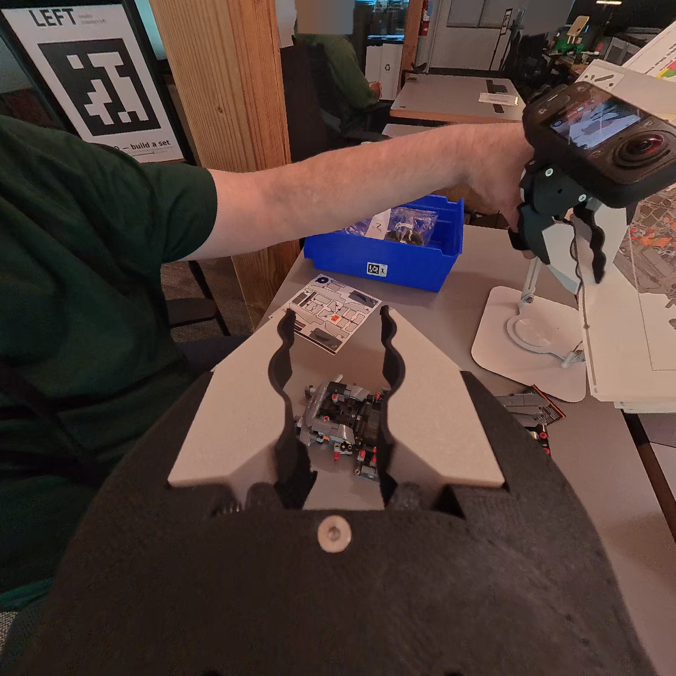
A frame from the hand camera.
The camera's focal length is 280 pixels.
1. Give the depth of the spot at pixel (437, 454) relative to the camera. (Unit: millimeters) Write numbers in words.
sixty-seven millimetres
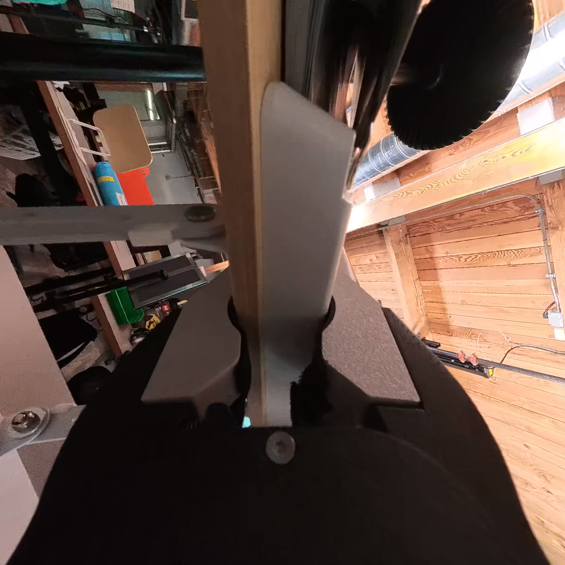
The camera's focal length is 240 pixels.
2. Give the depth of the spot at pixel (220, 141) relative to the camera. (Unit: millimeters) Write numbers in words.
fifty-two millimetres
